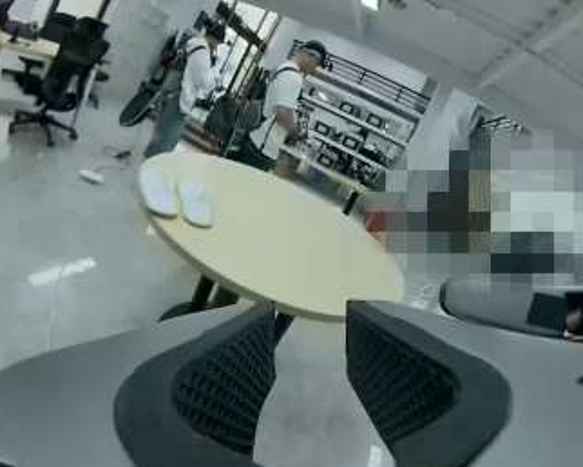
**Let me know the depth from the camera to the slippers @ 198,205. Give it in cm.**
72

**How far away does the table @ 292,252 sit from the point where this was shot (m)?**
0.78

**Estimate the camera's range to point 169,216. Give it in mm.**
622

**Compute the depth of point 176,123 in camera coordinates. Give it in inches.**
93

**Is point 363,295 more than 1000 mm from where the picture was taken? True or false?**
false

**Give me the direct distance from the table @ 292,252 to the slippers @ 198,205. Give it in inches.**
11

